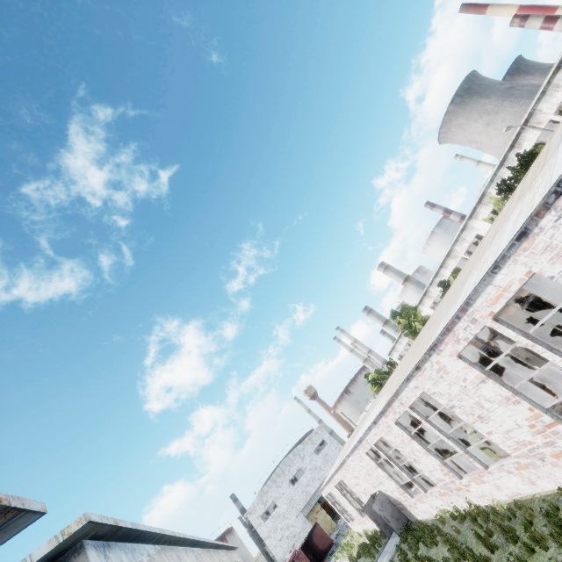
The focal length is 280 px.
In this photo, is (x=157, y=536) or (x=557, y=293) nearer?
(x=157, y=536)

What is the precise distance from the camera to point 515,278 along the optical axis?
21.4 ft

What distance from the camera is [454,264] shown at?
42.3 meters

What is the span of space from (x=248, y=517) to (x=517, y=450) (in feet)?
160

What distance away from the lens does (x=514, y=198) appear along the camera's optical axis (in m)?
9.33

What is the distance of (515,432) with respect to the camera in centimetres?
869

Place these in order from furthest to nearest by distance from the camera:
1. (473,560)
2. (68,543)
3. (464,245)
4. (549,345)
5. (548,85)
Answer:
(464,245) > (548,85) > (473,560) > (549,345) > (68,543)

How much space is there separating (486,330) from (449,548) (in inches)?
351

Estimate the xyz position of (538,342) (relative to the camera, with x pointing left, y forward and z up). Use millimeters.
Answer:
(-6392, 6969, -1514)

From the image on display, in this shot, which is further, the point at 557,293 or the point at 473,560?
the point at 557,293

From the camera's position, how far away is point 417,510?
16.2 meters

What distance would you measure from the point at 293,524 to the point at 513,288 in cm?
5272

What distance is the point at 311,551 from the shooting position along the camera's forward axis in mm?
36219

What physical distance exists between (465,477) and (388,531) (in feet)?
37.6

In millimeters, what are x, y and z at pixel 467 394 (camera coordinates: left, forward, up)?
(-6158, 9273, -3753)

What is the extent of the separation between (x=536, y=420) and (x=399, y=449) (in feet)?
25.5

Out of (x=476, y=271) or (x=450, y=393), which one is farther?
(x=450, y=393)

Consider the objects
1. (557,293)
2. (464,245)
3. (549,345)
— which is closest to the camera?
(549,345)

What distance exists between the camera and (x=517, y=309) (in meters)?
18.6

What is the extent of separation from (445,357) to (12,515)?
10.5 metres

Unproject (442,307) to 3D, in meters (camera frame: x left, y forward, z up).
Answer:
(-7.07, 12.34, -1.18)

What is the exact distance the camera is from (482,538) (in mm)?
9859

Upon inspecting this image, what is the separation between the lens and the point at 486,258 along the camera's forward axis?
306 inches
